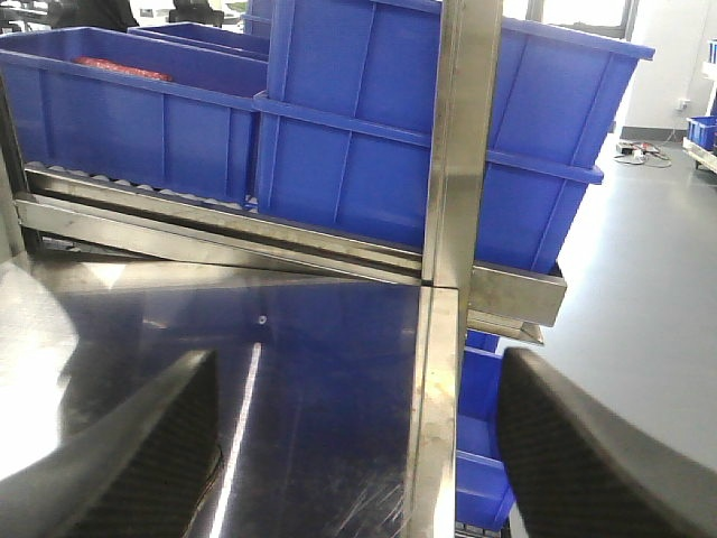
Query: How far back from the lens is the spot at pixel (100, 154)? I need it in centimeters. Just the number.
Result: 87.6
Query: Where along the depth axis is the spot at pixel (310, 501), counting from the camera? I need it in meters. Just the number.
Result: 0.411
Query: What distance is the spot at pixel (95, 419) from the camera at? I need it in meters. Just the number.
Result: 0.480
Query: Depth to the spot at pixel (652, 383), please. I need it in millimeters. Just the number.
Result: 1818
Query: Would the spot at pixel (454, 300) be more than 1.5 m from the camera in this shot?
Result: No
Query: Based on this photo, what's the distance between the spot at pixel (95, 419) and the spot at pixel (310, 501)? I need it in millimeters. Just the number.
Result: 207
